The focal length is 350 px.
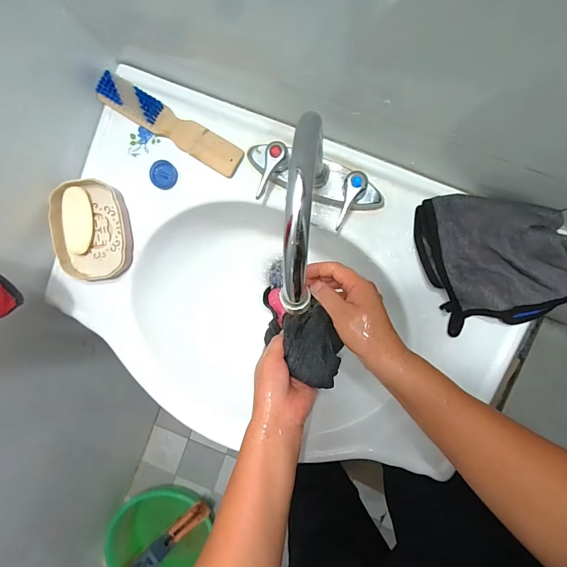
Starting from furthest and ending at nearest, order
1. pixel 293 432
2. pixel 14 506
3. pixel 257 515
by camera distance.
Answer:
pixel 14 506, pixel 293 432, pixel 257 515

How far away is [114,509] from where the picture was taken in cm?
121.9

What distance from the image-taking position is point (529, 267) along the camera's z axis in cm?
38.6

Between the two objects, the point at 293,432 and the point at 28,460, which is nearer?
the point at 293,432

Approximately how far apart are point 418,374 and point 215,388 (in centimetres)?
34.4

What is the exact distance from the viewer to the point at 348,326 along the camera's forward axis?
34.7 centimetres

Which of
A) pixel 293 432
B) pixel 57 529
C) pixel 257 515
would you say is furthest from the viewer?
pixel 57 529

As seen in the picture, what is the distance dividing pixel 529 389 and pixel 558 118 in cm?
97.2

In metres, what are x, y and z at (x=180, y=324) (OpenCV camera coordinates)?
(-0.161, 0.064, 0.541)

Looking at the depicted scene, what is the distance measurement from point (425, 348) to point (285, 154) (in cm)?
29.9

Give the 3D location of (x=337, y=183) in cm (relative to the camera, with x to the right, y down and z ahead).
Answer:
(6.7, -12.4, 42.9)

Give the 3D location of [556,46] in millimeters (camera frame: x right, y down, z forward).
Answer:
(336, -292, 426)

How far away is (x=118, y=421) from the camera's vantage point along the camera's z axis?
3.852 feet

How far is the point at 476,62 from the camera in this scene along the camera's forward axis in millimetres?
499

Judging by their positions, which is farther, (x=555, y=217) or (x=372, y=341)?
(x=555, y=217)

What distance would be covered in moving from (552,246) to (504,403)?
0.980 meters

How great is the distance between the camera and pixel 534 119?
1.552 ft

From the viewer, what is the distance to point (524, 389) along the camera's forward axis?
1.117 meters

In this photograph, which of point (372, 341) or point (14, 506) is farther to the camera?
point (14, 506)

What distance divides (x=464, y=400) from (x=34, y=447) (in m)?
1.073

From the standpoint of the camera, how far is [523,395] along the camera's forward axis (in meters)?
1.120

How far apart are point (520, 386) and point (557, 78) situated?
999 mm

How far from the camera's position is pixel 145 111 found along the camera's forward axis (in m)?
0.450
